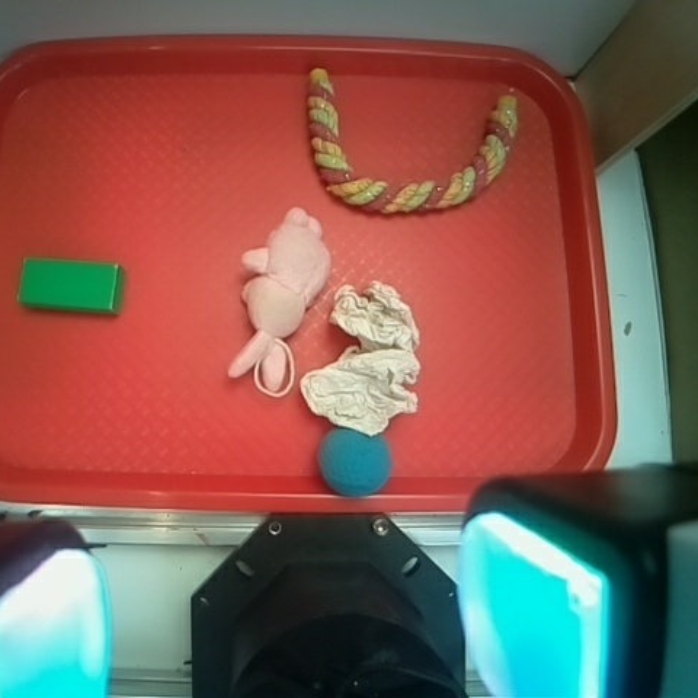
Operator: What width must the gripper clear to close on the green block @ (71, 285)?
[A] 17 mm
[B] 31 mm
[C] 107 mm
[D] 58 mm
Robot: [B] 31 mm
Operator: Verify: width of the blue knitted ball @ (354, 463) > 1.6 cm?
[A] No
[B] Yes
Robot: [B] Yes
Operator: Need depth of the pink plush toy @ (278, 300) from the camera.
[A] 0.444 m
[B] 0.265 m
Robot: [B] 0.265 m
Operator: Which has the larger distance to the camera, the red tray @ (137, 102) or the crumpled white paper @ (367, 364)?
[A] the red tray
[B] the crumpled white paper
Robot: [A] the red tray
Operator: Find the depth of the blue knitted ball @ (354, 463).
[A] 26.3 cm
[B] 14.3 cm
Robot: [A] 26.3 cm
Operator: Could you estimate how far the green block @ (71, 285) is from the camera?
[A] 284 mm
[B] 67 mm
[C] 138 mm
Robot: [A] 284 mm
